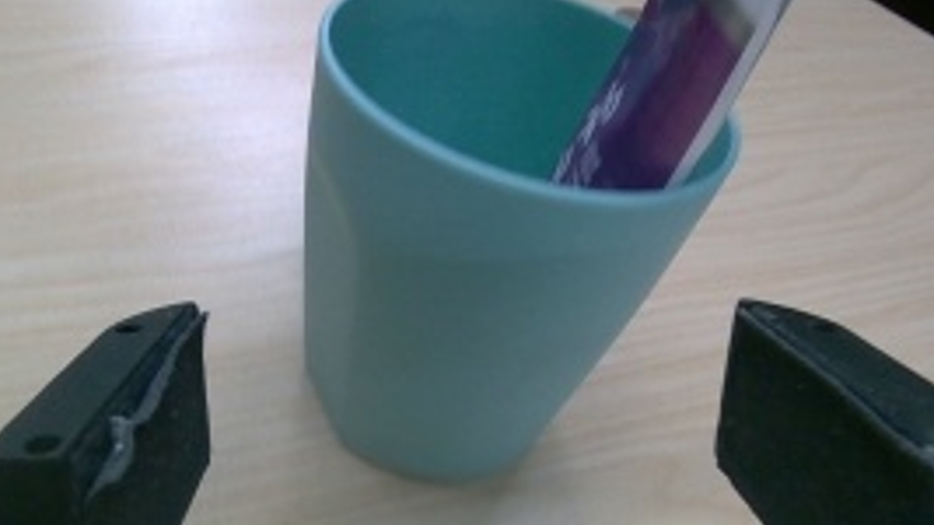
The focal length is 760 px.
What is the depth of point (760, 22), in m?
0.111
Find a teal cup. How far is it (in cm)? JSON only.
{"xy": [480, 267], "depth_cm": 13.7}
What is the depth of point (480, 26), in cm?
18.8
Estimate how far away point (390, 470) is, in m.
0.196
